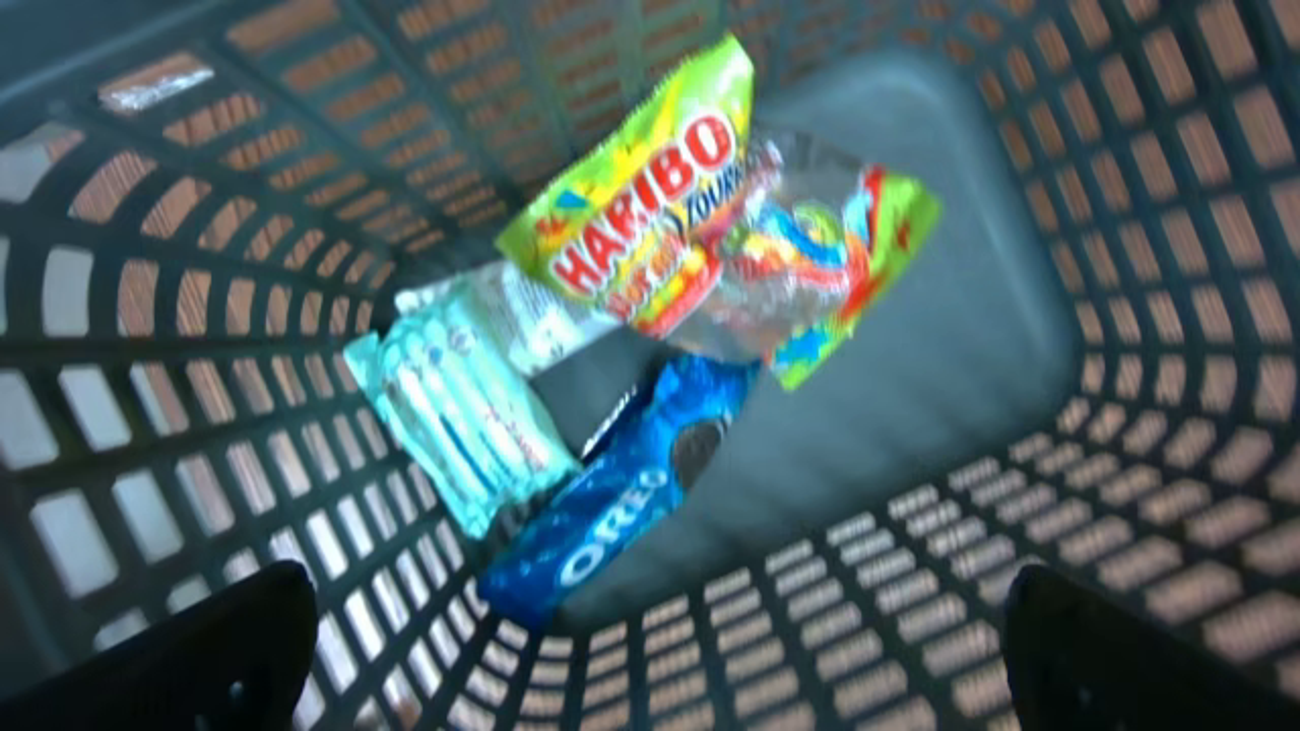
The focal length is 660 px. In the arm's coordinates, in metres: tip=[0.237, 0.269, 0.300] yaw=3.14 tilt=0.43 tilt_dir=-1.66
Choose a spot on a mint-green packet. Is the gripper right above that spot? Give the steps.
Mint-green packet: at (462, 413)
Going straight down, the gripper lands at: (630, 418)
Offset right in the image ≈ -0.085 m
Offset up in the image ≈ 0.004 m
Image right, in the arm's axes = (cos(yaw), sin(yaw)) = (cos(3.14), sin(3.14)) = (-1.000, 0.002)
Image up, in the arm's axes = (-sin(yaw), cos(yaw)) = (-0.002, -1.000)
Move = offset right × image right + offset up × image up = -0.085 × (-1.000, 0.002) + 0.004 × (-0.002, -1.000) = (0.085, -0.004) m
Goal = tip + move = (0.237, 0.269) + (0.085, -0.004) = (0.322, 0.265) m
Distance to move = √(0.085² + (-0.004)²) = 0.085 m
Lined up (within 0.02 m)? 0.085 ≥ 0.02, so no
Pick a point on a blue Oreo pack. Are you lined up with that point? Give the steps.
Blue Oreo pack: at (638, 478)
Going straight down, the gripper lands at: (630, 418)
Offset right in the image ≈ 0.005 m
Offset up in the image ≈ -0.030 m
Image right, in the arm's axes = (cos(yaw), sin(yaw)) = (cos(3.14), sin(3.14)) = (-1.000, 0.002)
Image up, in the arm's axes = (-sin(yaw), cos(yaw)) = (-0.002, -1.000)
Move = offset right × image right + offset up × image up = 0.005 × (-1.000, 0.002) + (-0.030) × (-0.002, -1.000) = (-0.005, 0.030) m
Goal = tip + move = (0.237, 0.269) + (-0.005, 0.030) = (0.232, 0.299) m
Distance to move = √((-0.005)² + 0.030²) = 0.030 m
Lined up (within 0.02 m)? 0.030 ≥ 0.02, so no
